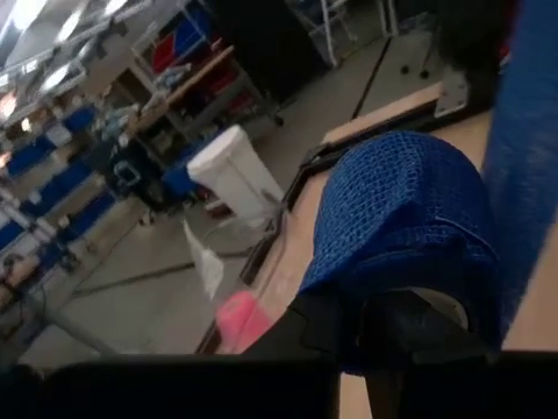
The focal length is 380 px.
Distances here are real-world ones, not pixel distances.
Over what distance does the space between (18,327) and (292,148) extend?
236.9 cm

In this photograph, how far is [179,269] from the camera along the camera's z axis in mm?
3086

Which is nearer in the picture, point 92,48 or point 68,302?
point 68,302

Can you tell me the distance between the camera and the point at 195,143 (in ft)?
11.434

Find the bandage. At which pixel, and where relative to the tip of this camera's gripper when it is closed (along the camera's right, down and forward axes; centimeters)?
(401, 274), offset (0.7, -0.6, -2.5)

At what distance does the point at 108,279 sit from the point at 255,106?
2513 mm

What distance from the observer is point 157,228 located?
436.0 cm

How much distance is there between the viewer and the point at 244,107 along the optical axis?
4.475m

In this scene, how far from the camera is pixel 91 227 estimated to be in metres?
5.259

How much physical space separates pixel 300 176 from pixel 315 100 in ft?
11.946

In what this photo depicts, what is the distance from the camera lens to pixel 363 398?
1.076 ft

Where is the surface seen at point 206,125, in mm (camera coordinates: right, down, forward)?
(-695, -820, 3761)

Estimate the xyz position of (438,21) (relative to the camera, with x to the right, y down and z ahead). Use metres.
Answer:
(0.212, -0.249, 0.480)

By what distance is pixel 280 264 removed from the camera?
0.586m

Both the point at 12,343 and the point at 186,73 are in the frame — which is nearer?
the point at 12,343

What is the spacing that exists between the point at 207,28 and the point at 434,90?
4.643 metres

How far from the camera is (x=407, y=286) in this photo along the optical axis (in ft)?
0.267

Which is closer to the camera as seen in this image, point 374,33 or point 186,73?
point 186,73
